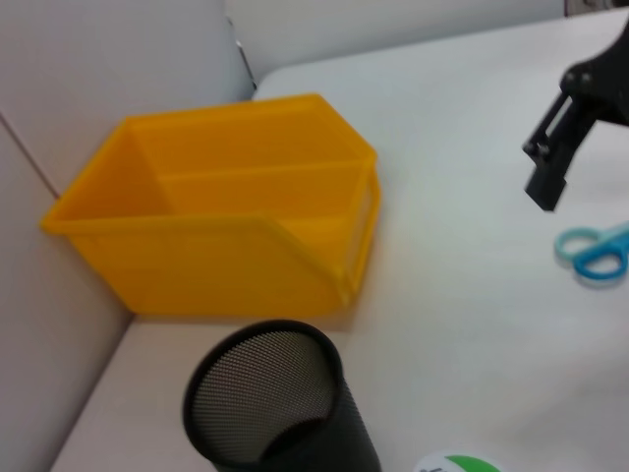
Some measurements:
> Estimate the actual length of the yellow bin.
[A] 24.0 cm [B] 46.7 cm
[A]
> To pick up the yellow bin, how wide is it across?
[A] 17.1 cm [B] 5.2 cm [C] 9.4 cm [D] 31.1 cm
[A]
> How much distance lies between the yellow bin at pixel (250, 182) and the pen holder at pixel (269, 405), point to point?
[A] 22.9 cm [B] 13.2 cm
[A]
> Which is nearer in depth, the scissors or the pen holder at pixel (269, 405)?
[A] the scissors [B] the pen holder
[B]
